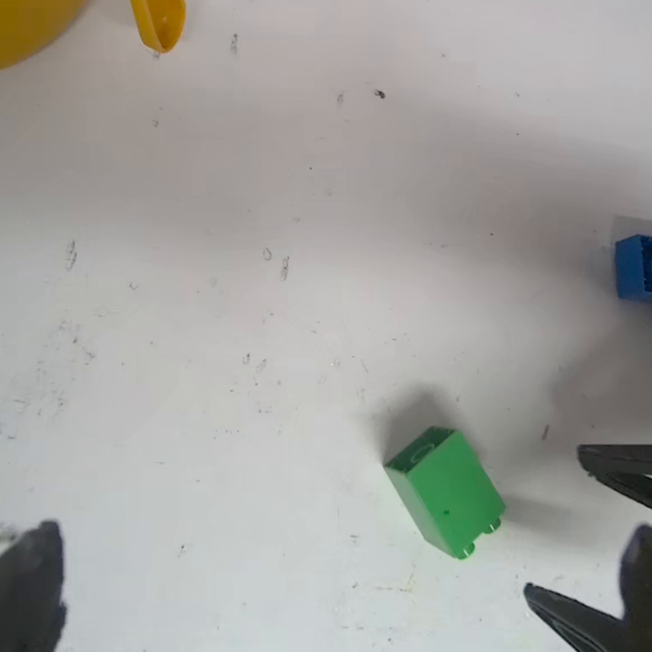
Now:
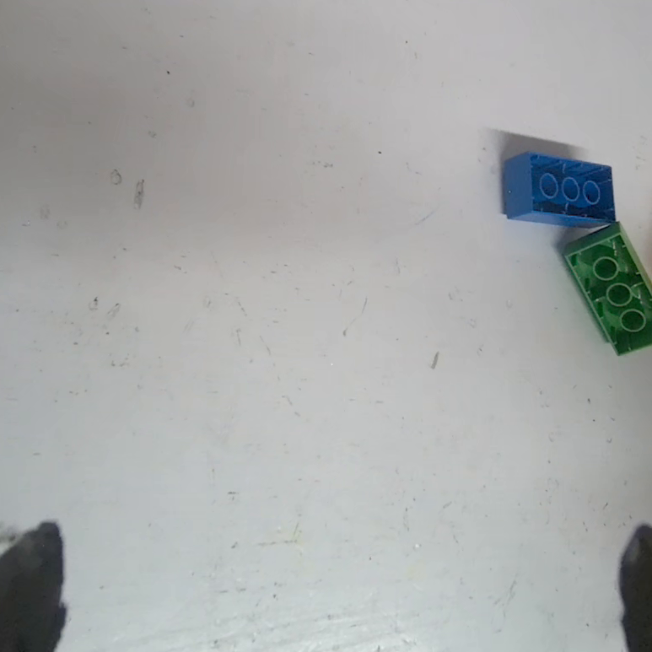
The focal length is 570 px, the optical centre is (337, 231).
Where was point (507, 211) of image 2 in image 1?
[619, 291]
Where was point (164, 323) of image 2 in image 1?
[301, 379]
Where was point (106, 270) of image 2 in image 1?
[257, 331]
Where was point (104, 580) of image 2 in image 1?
[245, 598]
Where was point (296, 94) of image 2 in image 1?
[416, 184]
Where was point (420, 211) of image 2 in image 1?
[530, 288]
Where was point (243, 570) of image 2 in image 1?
[362, 610]
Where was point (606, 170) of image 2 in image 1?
out of view
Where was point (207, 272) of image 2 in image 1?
[337, 337]
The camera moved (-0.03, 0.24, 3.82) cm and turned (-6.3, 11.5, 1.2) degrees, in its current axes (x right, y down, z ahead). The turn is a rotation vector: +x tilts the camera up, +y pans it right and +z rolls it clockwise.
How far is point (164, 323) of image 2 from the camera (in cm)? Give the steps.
Match in image 1: (301, 379)
Lens distortion: small, but non-square pixels can throw off triangulation
Depth ≈ 23.1 cm
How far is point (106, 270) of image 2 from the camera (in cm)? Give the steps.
Match in image 1: (257, 331)
Lens distortion: small, but non-square pixels can throw off triangulation
Depth ≈ 22.5 cm
